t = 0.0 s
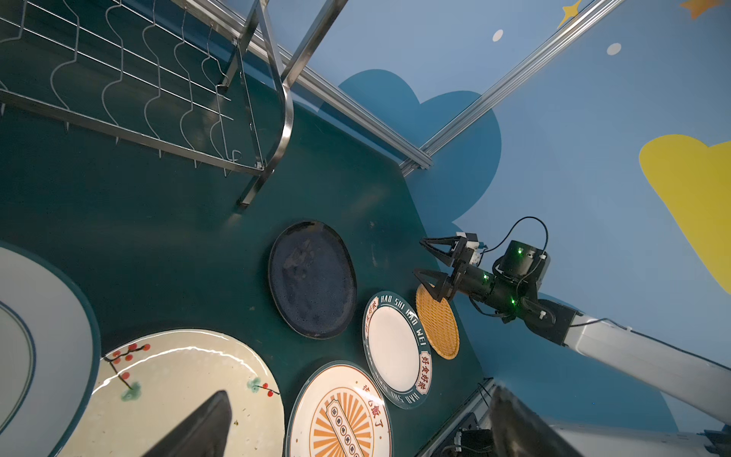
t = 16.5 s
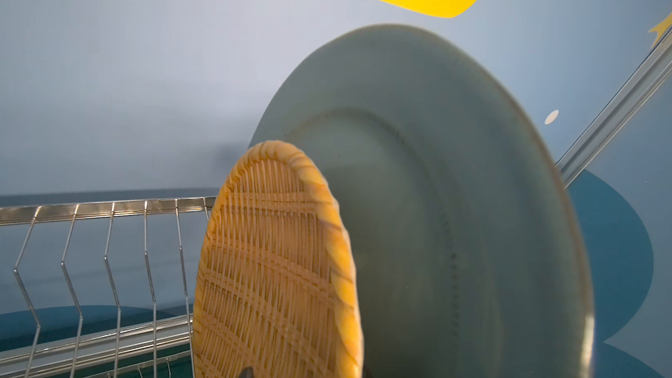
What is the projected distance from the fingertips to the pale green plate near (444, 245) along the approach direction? 1.1 centimetres in the pointing direction.
